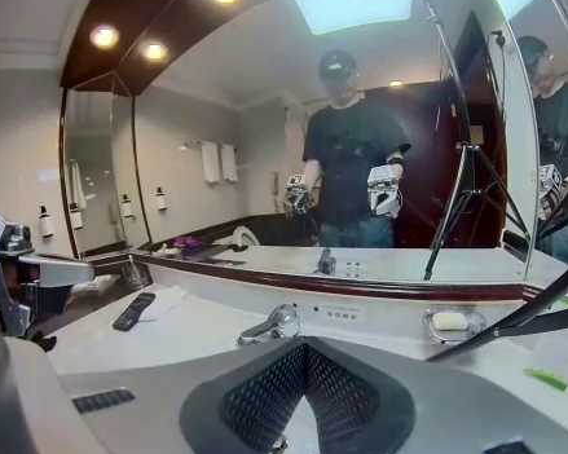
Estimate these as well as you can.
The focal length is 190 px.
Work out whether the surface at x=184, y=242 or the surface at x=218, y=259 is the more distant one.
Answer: the surface at x=184, y=242
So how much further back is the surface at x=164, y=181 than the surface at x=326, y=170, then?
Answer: 477 mm
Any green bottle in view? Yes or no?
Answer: no
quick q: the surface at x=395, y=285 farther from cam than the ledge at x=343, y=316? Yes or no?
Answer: no
